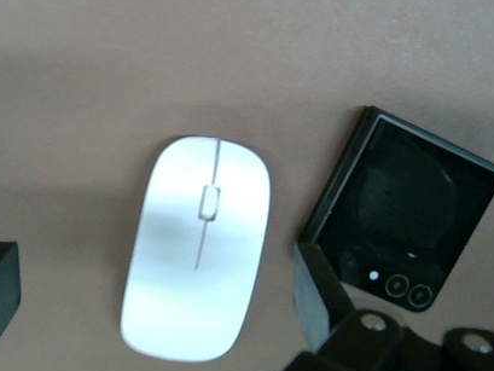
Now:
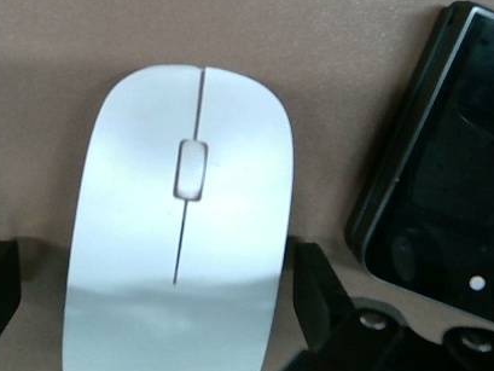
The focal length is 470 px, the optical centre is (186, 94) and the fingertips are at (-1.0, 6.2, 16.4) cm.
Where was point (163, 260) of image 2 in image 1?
[190, 256]
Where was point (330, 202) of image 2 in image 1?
[289, 222]
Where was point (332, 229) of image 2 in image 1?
[290, 239]
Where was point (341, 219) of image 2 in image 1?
[295, 233]
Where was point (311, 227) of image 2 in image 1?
[277, 237]
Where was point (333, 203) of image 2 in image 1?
[291, 223]
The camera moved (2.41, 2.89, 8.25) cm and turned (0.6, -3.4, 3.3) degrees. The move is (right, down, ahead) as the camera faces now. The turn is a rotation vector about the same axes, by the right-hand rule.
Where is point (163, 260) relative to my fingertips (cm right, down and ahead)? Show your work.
In image 1: (190, 256)
Lens distortion: small
Corrected for the turn = (190, 256) rotated by (-0.6, 3.4, -3.3) degrees = (228, 261)
Disparity in x = 228 − 163 = 65 px
Pixels from centre = 228 − 186 = 42 px
Depth = (focal length × move right − pixels from centre × move ahead) / disparity = (470 × 2.41 − 42 × 8.25) / 65 = (1132.7 − 346.5) / 65 = 786.2 / 65 = 12.1 cm
Right of the camera = (x − centre x) × depth / focal length = (163 − 186) × 12.1 / 470 = -0.6 cm
Down from the camera = (y − centre y) × depth / focal length = (260 − 94) × 12.1 / 470 = 4.3 cm
From the fingertips = (right, down, depth) − fingertips = (-0.6, 4.3, 12.1) − (-1.0, 6.2, 16.4) = (0.4, -1.9, -4.3) cm
Would closing now pinch that exact spot? no
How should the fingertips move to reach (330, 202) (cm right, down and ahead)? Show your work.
In image 1: (289, 222)
Lens distortion: small
Corrected for the turn = (289, 222) rotated by (-0.6, 3.4, -3.3) degrees = (327, 222)
Disparity in y = 222 − 202 = 20 px
Pixels from centre = 222 − 94 = 128 px
Depth = (focal length × move down − pixels from centre × move ahead) / disparity = (470 × 2.89 − 128 × 8.25) / 20 = (1358.3 − 1056) / 20 = 302.3 / 20 = 15.1 cm
Right of the camera = (x − centre x) × depth / focal length = (330 − 186) × 15.1 / 470 = 4.6 cm
Down from the camera = (y − centre y) × depth / focal length = (202 − 94) × 15.1 / 470 = 3.5 cm
From the fingertips = (right, down, depth) − fingertips = (4.6, 3.5, 15.1) − (-1.0, 6.2, 16.4) = (5.6, -2.7, -1.3) cm
Would closing now pinch that exact spot? no
